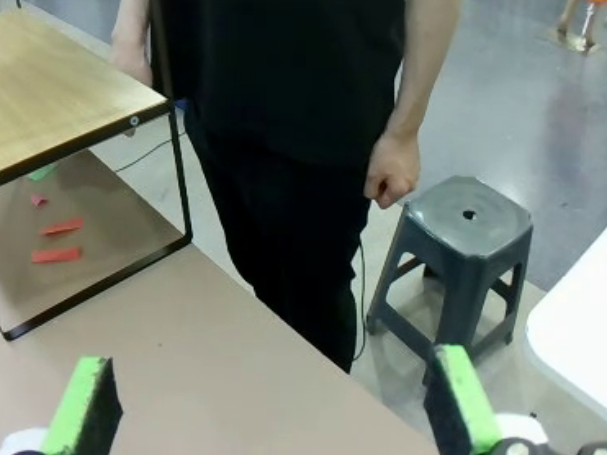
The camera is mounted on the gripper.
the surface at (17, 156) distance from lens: 41.5 cm.
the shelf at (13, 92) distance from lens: 49.9 cm.
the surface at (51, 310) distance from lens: 50.2 cm.
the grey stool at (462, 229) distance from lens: 126.4 cm.
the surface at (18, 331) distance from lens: 48.2 cm.
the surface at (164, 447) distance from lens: 40.8 cm.
